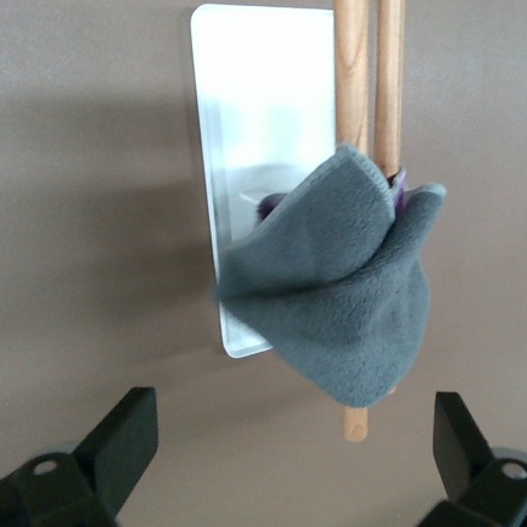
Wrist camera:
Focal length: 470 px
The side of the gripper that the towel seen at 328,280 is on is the right.
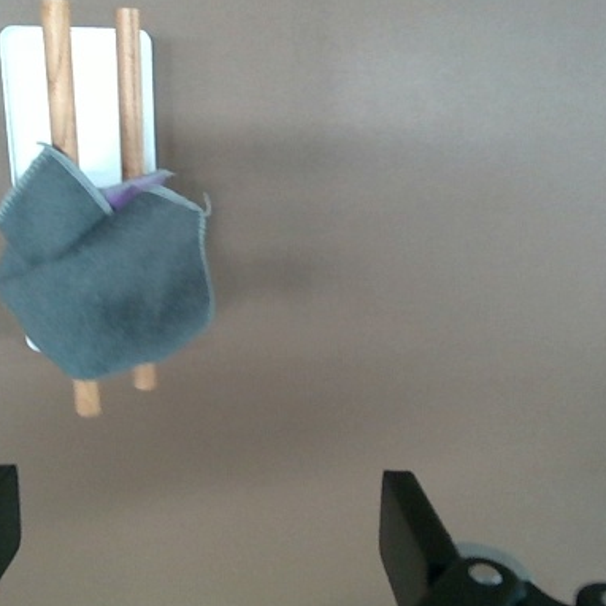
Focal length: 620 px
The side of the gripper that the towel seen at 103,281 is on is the left.
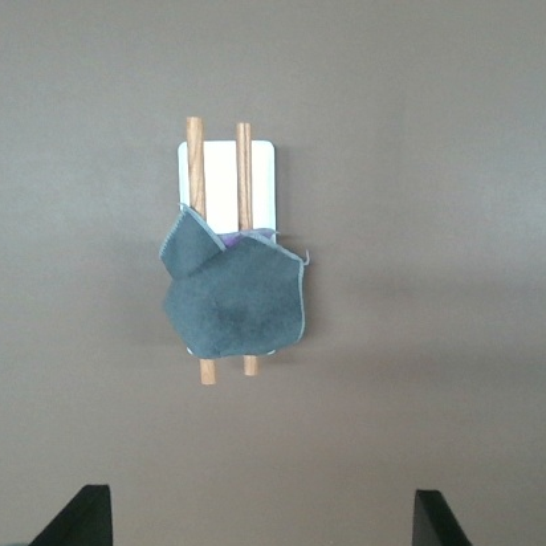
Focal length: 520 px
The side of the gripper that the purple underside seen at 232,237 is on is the left.
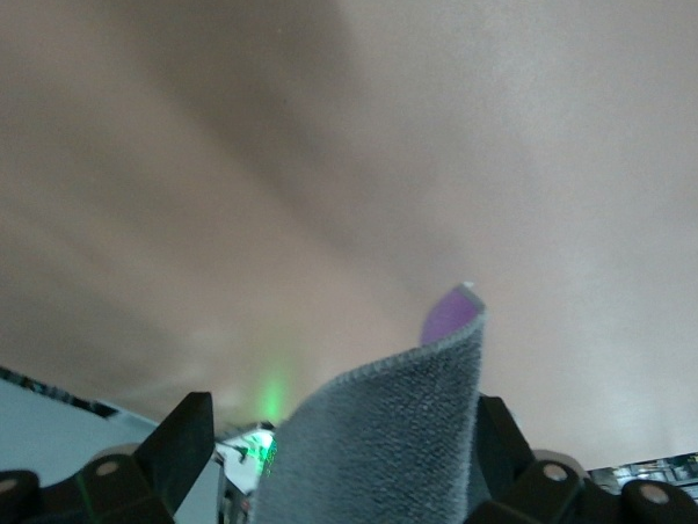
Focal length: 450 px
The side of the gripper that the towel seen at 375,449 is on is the right.
